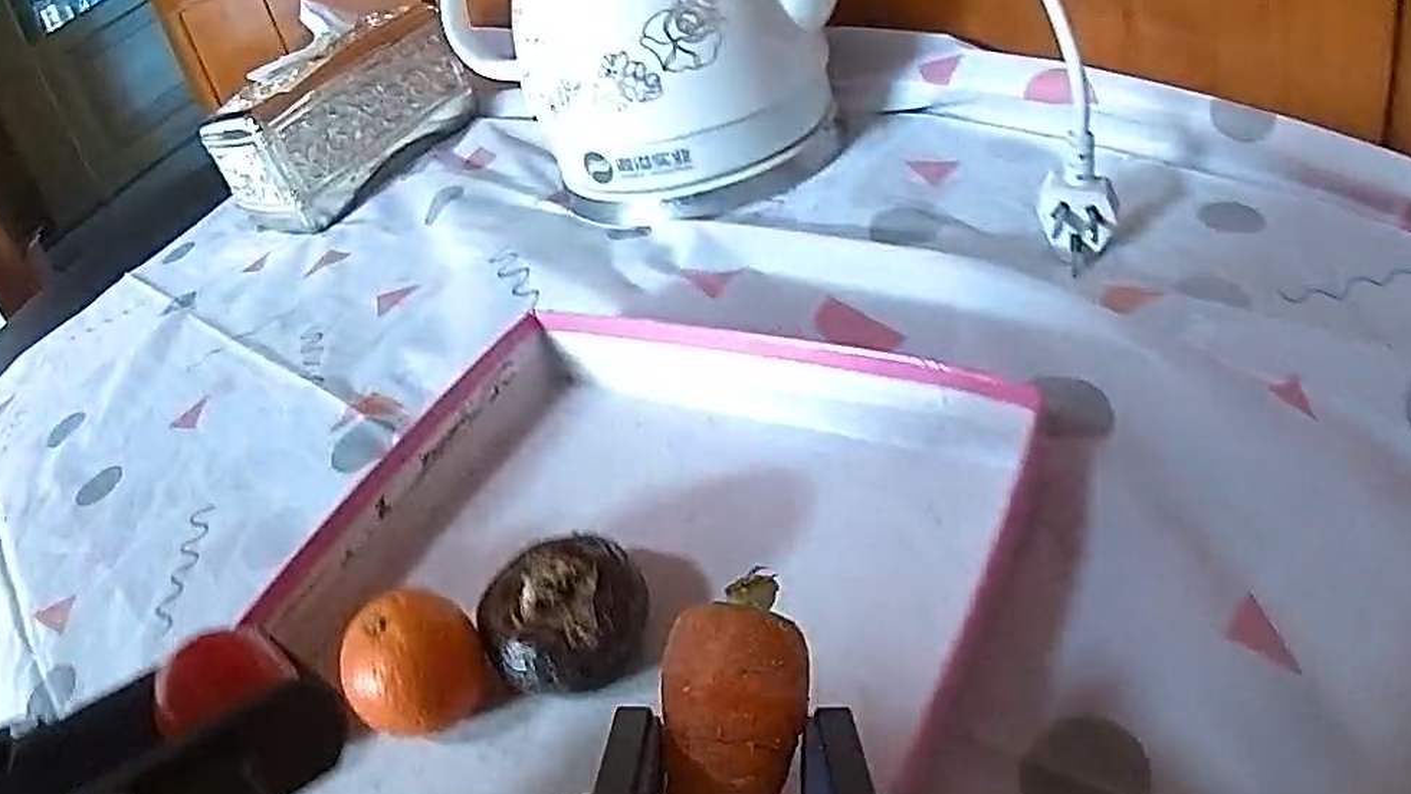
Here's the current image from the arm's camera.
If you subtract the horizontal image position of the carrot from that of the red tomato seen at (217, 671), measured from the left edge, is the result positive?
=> no
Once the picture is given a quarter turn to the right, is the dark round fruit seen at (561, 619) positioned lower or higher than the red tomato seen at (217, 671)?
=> lower
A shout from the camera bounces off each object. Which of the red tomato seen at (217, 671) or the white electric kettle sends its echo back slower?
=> the white electric kettle
